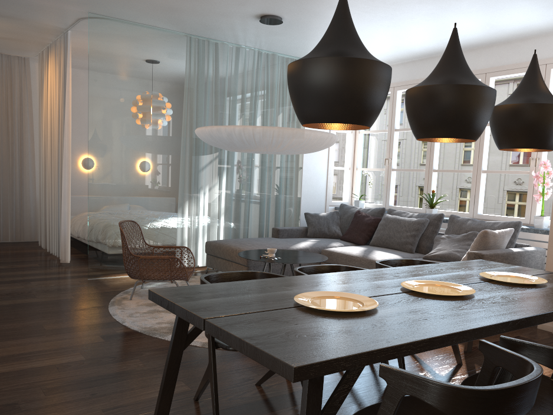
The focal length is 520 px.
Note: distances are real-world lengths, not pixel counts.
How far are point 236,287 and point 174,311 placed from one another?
405 mm

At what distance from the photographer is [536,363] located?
1570 mm

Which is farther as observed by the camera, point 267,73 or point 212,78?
point 267,73

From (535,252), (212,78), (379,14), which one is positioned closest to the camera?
(535,252)

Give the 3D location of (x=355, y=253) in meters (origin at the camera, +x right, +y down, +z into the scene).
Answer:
(0.86, 0.50, 5.62)

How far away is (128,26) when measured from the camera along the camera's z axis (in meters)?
5.73

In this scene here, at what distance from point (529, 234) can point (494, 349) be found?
3.91 meters

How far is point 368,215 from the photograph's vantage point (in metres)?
6.52

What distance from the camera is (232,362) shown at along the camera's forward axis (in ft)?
10.9

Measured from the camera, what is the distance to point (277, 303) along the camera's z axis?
2145 millimetres

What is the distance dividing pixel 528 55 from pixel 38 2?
502 cm

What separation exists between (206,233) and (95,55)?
233 centimetres

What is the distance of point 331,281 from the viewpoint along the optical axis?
105 inches

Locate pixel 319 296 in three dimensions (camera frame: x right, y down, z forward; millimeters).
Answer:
(189, 394, 2278)

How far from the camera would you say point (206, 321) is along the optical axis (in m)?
1.85

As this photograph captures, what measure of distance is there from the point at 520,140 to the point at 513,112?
0.49 ft

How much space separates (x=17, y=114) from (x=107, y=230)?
10.9ft

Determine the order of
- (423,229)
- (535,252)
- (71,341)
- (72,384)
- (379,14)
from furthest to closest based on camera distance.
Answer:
(423,229) > (379,14) > (535,252) > (71,341) > (72,384)

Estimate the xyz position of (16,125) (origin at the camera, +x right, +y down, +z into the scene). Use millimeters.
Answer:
(-3852, -1202, 7826)

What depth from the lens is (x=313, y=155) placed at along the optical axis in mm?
7310

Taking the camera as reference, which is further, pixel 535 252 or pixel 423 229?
pixel 423 229

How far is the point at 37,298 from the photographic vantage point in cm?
473

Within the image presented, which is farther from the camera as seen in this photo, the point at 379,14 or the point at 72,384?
the point at 379,14
